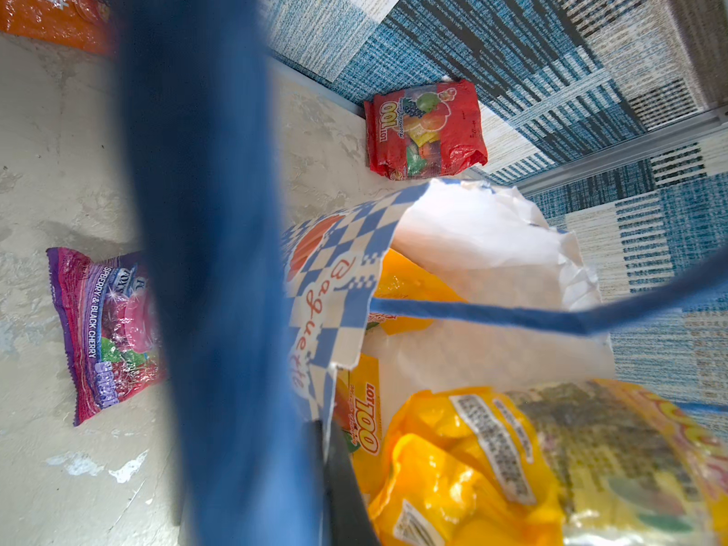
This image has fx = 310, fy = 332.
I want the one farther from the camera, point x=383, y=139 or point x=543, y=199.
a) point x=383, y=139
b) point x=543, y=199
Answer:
b
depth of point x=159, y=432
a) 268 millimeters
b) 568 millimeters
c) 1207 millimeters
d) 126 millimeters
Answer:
a
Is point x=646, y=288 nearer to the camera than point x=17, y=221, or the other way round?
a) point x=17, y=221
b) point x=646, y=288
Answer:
a
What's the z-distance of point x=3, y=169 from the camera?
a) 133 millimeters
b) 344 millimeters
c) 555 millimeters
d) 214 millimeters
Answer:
d
